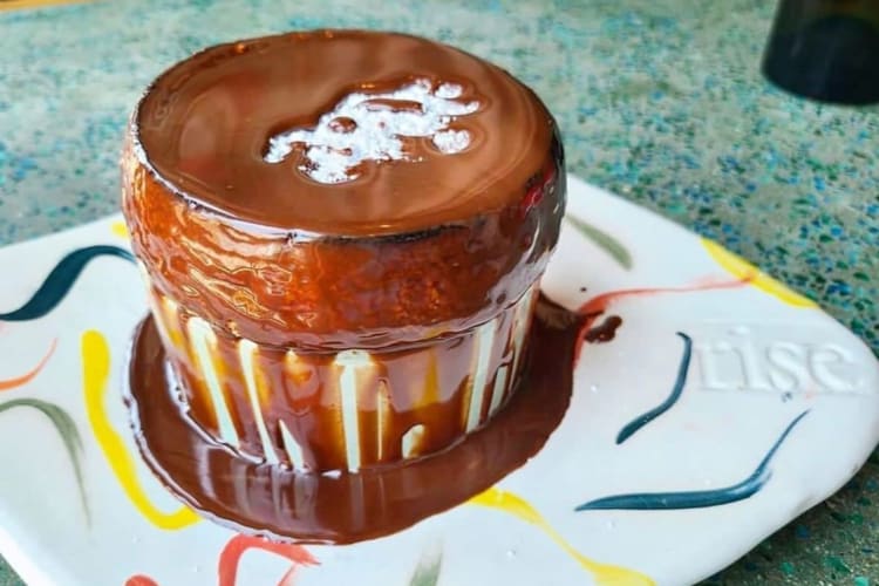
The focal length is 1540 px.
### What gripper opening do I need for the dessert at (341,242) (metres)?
0.099 m

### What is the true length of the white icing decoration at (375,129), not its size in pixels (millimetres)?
51 mm

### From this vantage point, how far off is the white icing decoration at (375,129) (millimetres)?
357 mm

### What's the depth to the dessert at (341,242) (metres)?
0.321 m

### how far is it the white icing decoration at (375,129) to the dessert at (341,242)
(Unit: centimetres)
4.6 cm

